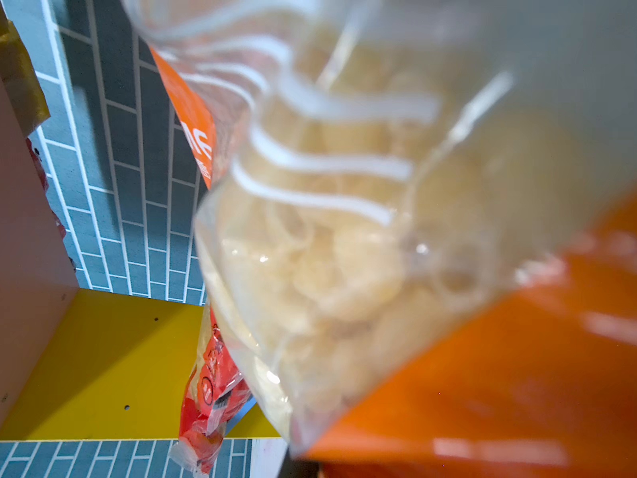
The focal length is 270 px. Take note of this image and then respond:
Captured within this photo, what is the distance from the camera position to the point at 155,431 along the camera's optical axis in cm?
37.4

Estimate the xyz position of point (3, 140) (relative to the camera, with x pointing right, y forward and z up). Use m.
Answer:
(-0.287, 0.253, 0.084)

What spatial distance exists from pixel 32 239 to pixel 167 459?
26.37 inches

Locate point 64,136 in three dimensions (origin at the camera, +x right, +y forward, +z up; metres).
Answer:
(-0.359, 0.392, 0.136)

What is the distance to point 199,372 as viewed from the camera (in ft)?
0.814

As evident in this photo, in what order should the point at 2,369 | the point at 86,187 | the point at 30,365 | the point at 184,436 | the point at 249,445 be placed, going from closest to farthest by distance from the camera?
the point at 184,436 < the point at 2,369 < the point at 30,365 < the point at 86,187 < the point at 249,445

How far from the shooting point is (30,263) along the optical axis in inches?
12.64

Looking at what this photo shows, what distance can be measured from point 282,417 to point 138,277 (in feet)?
2.196

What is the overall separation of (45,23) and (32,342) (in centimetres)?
35.6

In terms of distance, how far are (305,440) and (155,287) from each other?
715mm

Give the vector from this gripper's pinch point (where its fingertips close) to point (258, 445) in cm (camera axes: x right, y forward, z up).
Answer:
(-15.8, 59.8, -45.3)

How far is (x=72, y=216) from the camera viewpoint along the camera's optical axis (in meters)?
0.491

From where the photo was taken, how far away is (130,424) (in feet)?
1.213

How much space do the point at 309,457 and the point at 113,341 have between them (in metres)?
0.486

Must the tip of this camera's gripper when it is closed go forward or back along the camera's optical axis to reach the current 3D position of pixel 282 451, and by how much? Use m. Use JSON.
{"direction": "back", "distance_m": 0.031}

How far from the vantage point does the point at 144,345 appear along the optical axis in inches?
17.08

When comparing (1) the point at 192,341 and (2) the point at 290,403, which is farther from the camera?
(1) the point at 192,341

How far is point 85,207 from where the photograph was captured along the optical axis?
478 millimetres

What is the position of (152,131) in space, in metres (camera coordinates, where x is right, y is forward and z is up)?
(-0.238, 0.397, 0.144)

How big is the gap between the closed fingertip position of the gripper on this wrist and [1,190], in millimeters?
360

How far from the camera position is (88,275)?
0.613 m

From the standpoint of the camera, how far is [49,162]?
416 mm

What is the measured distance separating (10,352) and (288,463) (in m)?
0.443

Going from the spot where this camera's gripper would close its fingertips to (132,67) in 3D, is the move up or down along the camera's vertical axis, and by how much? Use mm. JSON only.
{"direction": "up", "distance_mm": 251}

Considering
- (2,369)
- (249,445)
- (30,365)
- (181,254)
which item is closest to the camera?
(2,369)

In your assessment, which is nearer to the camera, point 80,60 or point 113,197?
point 80,60
